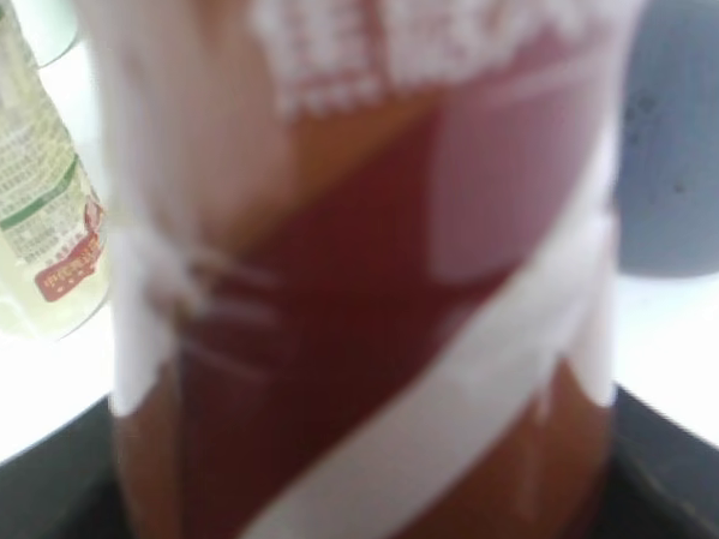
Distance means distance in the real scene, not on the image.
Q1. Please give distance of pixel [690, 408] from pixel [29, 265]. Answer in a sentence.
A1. They're about 15.9 centimeters apart.

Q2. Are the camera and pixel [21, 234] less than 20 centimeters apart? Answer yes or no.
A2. Yes

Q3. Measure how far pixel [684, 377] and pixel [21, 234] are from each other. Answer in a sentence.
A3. I'd say 16.0 centimeters.

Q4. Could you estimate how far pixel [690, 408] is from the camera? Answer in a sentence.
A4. That's 14.1 centimeters.

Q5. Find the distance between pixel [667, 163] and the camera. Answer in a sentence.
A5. Its depth is about 13.6 centimeters.

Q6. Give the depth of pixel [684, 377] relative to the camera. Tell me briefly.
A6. 14.6 centimeters or so.

